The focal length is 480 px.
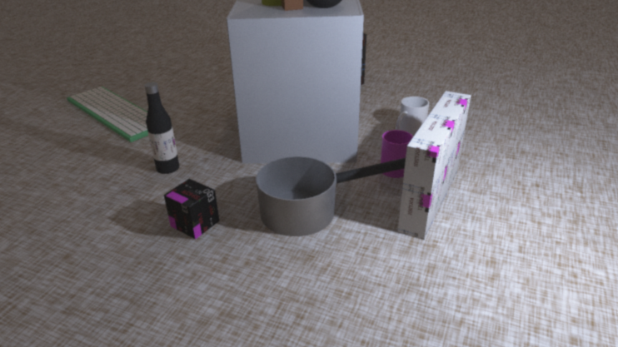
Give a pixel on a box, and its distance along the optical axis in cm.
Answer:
(432, 163), 89.8 cm

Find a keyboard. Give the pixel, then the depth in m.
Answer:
[113, 112], 1.489 m

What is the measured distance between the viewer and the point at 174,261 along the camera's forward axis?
94.7 cm

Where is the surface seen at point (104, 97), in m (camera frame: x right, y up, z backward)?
(-0.686, 0.254, -1.592)

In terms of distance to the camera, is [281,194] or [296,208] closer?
[296,208]

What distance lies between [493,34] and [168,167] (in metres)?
1.559

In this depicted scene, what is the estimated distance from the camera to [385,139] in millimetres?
1193

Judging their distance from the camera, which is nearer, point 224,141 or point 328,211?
point 328,211

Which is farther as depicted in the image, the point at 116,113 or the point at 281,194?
the point at 116,113

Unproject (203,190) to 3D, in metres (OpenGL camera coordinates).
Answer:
(-0.220, -0.037, -1.001)

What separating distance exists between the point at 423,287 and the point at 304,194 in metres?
0.362

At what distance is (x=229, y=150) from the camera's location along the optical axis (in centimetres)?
131.4

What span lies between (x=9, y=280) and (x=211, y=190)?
42.2 centimetres

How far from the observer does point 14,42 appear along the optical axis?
2.181m

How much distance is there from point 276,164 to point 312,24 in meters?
0.317

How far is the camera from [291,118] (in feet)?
3.880

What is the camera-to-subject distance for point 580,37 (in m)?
2.045

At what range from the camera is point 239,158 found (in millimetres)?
1276

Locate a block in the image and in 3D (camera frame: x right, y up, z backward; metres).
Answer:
[291,0], at (-0.039, 0.390, -1.089)

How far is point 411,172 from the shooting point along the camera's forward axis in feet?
3.046
